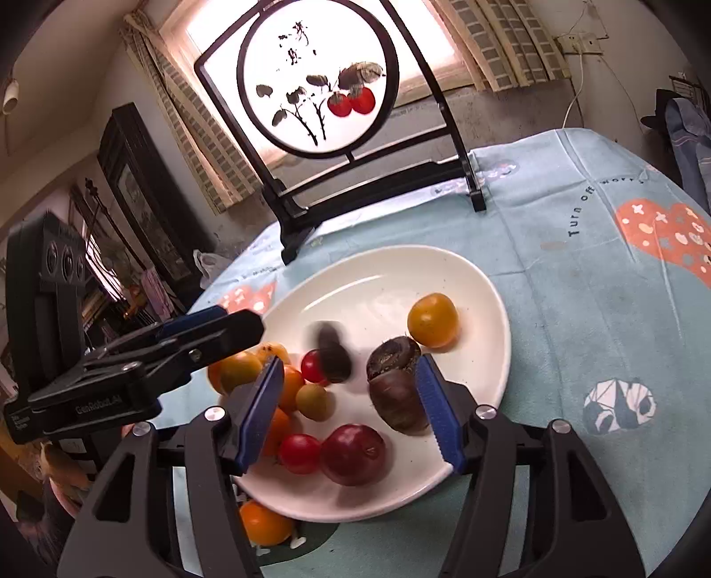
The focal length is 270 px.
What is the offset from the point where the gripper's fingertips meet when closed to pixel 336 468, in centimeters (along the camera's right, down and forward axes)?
(-1.0, 6.2, -0.1)

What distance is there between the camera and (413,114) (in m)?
0.827

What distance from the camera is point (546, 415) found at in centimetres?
11.6

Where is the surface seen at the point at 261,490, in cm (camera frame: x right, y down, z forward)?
(-6.0, 13.3, 13.9)

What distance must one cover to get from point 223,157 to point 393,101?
1.049 m

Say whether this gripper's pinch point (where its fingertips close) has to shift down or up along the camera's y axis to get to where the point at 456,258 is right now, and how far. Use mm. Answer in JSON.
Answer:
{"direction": "up", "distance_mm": 63}

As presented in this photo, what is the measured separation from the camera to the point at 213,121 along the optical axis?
3.081ft

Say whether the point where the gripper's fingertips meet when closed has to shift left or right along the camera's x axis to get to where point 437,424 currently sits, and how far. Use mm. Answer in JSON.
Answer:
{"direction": "right", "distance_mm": 29}

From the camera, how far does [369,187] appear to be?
43.6 cm

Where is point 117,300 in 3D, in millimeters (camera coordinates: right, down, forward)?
(-3240, 143, 2734)

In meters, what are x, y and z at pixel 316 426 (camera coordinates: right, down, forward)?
(-0.028, 0.106, 0.193)

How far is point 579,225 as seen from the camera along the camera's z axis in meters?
0.194

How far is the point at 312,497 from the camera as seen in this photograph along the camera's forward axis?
137 millimetres

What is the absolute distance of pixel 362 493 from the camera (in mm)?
130

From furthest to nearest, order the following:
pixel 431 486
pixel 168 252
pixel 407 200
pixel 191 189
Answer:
1. pixel 168 252
2. pixel 191 189
3. pixel 407 200
4. pixel 431 486

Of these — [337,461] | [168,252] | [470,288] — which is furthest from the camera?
[168,252]

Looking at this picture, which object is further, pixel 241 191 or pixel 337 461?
pixel 241 191

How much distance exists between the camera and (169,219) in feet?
4.394

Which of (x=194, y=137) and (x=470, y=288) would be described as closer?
(x=470, y=288)

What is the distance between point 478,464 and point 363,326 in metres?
0.202

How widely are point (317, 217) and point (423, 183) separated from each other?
0.681 ft

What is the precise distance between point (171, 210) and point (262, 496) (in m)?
1.713

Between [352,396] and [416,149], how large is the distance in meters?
0.968

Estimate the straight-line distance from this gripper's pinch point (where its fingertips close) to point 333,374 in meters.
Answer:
0.084

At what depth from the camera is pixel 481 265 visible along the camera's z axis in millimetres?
248

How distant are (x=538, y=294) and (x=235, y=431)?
0.214 metres

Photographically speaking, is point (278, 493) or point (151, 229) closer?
point (278, 493)
